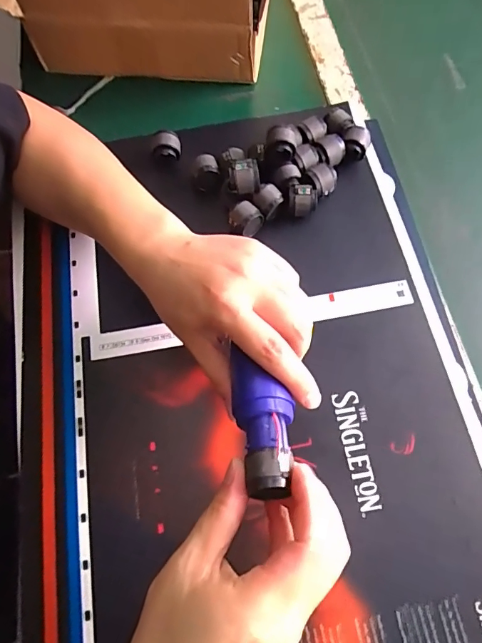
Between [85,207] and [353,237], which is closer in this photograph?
[85,207]

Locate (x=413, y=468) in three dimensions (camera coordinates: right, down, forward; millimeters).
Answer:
(135, 116, 344)

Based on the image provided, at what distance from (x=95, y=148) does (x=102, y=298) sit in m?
0.13

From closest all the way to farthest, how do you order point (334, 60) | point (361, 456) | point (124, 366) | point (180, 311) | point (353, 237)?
point (180, 311), point (361, 456), point (124, 366), point (353, 237), point (334, 60)

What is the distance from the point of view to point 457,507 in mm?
333

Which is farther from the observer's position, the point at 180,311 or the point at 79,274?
the point at 79,274

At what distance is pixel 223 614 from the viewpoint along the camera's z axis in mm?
207

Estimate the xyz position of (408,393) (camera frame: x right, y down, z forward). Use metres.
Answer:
(0.138, 0.060, 0.360)

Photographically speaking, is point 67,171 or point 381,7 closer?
point 67,171

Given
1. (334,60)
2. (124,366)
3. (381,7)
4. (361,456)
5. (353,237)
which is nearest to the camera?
(361,456)

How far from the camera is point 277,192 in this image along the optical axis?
1.362 feet

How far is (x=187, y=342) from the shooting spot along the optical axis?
31.2 cm

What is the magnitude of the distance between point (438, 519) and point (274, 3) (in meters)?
0.61

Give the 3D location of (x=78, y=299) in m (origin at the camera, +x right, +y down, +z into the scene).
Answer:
(-0.152, -0.020, 0.411)

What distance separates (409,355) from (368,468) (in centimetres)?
10.0

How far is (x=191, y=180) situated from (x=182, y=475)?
0.932 feet

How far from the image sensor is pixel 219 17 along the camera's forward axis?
1.416 feet

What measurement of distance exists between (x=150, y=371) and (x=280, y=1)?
0.50 m

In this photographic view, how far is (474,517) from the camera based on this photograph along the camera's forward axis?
1.078ft

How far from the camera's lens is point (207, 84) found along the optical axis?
507mm

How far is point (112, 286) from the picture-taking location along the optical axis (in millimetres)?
409

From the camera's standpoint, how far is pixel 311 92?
503 mm

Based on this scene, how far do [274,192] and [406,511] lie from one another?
294 millimetres
